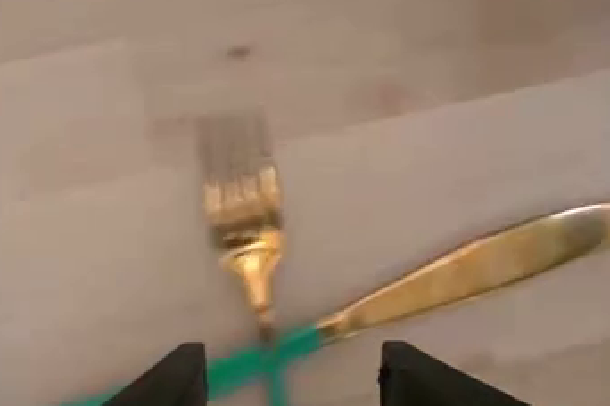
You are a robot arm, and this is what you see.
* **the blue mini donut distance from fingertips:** Not found
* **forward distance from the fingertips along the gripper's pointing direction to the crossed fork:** 4 in
